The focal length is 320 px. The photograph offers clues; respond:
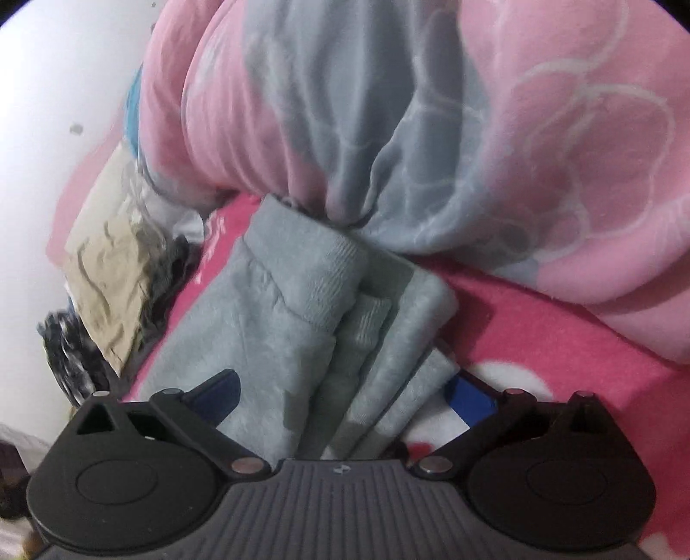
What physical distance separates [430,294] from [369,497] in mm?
85

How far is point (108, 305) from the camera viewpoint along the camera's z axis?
1.754 ft

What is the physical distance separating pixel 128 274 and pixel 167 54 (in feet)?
1.40

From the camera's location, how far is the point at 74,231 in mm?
1169

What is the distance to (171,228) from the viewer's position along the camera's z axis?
53.1cm

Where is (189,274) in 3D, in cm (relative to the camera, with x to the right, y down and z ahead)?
(-23.2, -2.6, 44.4)

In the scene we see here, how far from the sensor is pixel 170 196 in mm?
461

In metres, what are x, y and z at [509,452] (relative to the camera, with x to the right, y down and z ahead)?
(0.035, 0.034, 0.056)

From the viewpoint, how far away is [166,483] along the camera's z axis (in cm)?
4.5

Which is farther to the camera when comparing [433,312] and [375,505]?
[433,312]

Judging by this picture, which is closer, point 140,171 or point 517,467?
point 517,467

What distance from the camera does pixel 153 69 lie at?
0.847ft

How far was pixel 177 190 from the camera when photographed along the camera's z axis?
0.44 m

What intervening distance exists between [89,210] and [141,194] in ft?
3.61

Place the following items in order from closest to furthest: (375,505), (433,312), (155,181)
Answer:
(375,505)
(433,312)
(155,181)

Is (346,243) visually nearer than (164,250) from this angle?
Yes

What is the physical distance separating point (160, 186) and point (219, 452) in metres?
0.50

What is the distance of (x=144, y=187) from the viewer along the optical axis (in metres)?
0.46

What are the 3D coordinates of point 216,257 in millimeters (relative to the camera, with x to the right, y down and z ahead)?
(-156, -41, 369)

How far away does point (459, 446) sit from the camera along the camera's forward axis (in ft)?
0.21

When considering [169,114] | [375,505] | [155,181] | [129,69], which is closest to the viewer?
[375,505]

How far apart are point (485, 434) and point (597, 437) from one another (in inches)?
1.18

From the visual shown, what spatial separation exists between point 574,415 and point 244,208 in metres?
0.35
